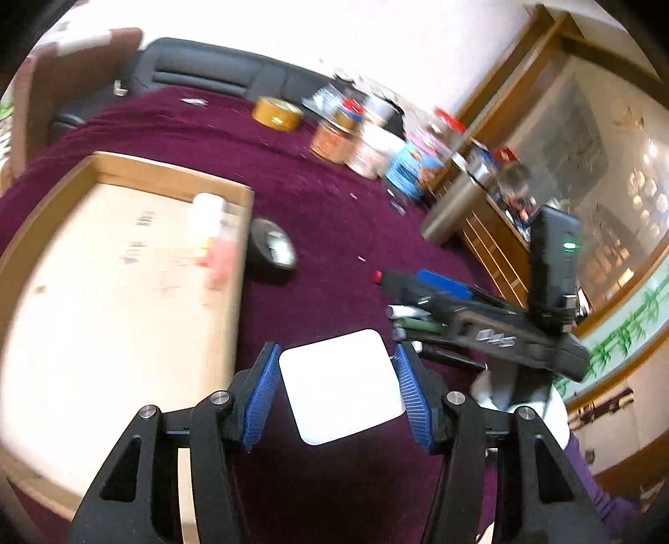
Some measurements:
- measured depth of the yellow tape roll at (278, 113): 18.2 in
- the wooden cabinet at (494, 251) vs the flat white square box at (343, 387) farther: the wooden cabinet
- the spot at pixel (190, 160)-the spot at pixel (522, 294) closer to camera: the spot at pixel (190, 160)
- the spot at pixel (396, 130) z distance from camera: 55.1 in
- nearest pick (the spot at pixel (460, 417), the spot at pixel (478, 106)): the spot at pixel (460, 417)
- the spot at pixel (490, 191) depth: 15.3 in
